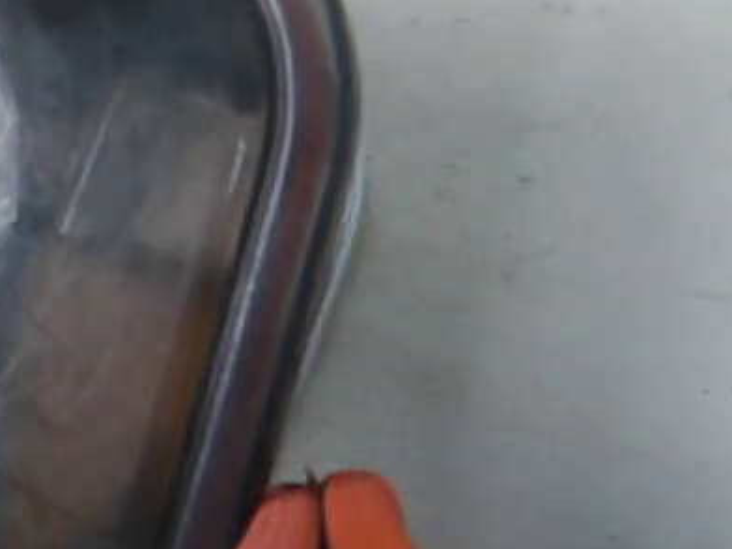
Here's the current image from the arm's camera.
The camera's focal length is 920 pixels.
Does the point at (402, 490) lie beyond 9 centimetres of the camera? True or false? True.
Does the point at (484, 486) lie beyond 40 centimetres of the camera? True or false? False.
Does the point at (372, 297) lie beyond 35 centimetres of the camera? True or false? False.
Does the point at (624, 497) lie beyond 7.6 centimetres of the camera? True or false? True.
Does the point at (619, 60) lie beyond 9 centimetres of the camera? True or false? True.
Does the point at (342, 333) lie beyond 40 centimetres of the camera? True or false? False.
How far away from the viewer does the point at (577, 277) sit in cm? Digits only. 18.1
